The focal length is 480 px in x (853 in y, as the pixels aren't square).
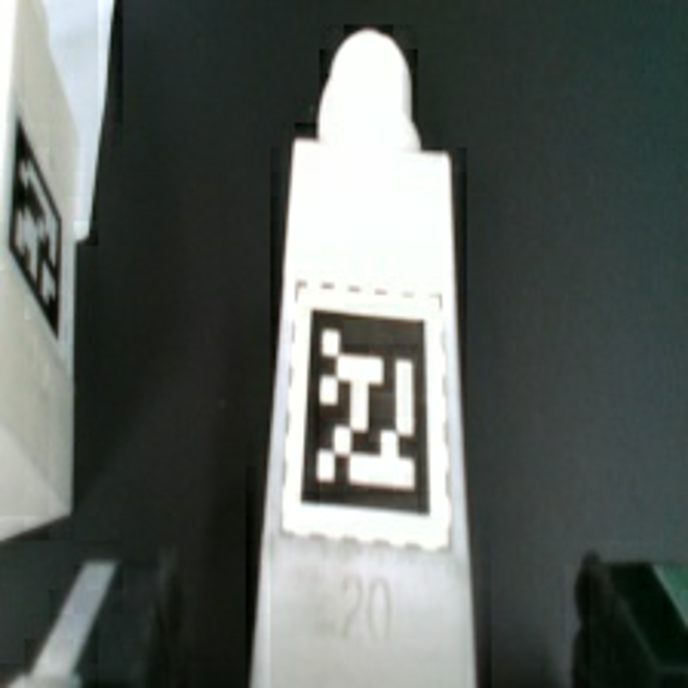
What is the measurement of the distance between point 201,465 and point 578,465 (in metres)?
0.08

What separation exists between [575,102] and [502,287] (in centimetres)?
4.7

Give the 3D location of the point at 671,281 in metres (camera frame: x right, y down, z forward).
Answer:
(0.082, -0.008, 0.124)

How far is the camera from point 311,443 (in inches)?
2.94

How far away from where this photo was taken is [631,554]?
102 mm

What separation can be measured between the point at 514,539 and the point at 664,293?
0.06m

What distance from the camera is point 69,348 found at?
0.11 m

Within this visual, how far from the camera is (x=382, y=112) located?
0.345 ft

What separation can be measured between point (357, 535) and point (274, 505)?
1.3 centimetres

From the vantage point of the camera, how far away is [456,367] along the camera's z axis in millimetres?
79

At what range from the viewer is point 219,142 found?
13.3 cm

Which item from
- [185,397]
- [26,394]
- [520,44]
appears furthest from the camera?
[520,44]

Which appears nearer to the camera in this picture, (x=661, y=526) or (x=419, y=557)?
(x=419, y=557)

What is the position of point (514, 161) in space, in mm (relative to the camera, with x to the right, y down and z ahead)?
(46, -28, 134)

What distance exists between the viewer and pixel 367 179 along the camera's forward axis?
0.301 ft

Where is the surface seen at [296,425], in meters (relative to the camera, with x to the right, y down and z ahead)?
(-0.008, 0.008, 0.075)

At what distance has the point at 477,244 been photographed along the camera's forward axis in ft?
0.41

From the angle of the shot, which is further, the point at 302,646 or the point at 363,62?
the point at 363,62

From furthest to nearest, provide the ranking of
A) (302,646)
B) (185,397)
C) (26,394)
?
(185,397)
(26,394)
(302,646)

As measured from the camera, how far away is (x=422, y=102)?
14.0 cm

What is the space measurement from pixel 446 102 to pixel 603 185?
0.04m

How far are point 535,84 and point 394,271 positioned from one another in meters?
0.08
